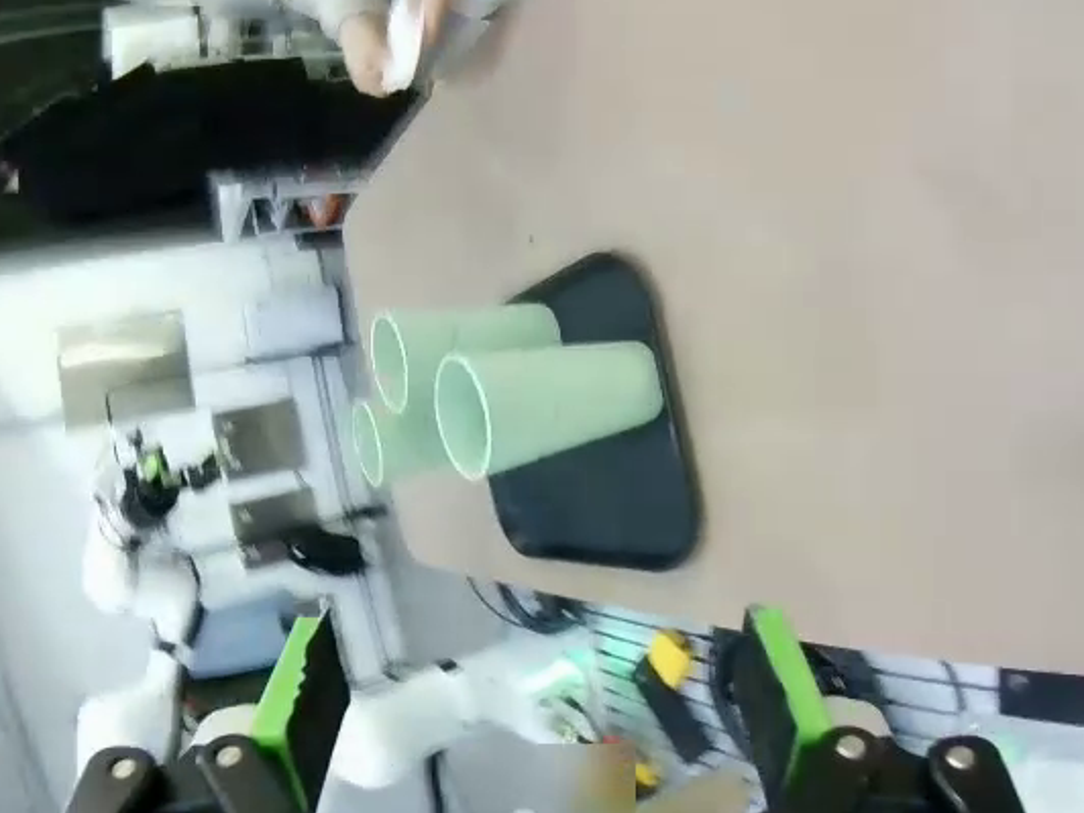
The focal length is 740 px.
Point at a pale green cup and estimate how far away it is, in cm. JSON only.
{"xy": [510, 406], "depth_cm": 48.2}
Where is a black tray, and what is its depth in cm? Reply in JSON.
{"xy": [610, 502], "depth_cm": 65.5}
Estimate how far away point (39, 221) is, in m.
3.615
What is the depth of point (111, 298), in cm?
380.5
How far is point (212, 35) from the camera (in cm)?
296.3
